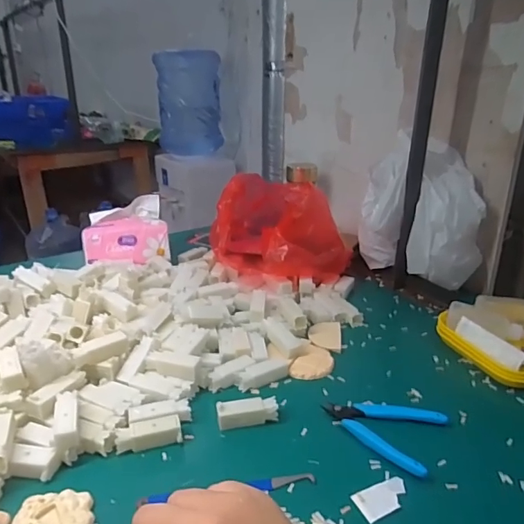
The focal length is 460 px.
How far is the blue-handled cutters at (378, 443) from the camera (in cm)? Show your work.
Endpoints: (323, 406), (448, 422)
True span ≈ 12.6 cm
Apparent span = √((448 − 323)² + (422 − 406)²) = 126 px
Distance = focal length × true span / apparent span = 460 × 12.6 / 126 = 46.0 cm
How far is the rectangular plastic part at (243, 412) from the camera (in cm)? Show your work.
Endpoints: (217, 416), (278, 408)
True span ≈ 6.4 cm
Apparent span = √((278 − 217)² + (416 − 408)²) = 62 px
Distance = focal length × true span / apparent span = 460 × 6.4 / 62 = 47.5 cm
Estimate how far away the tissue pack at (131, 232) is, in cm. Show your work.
Endpoints: (81, 233), (168, 233)
True span ≈ 15.5 cm
Apparent span = 168 − 81 = 87 px
Distance = focal length × true span / apparent span = 460 × 15.5 / 87 = 82.0 cm
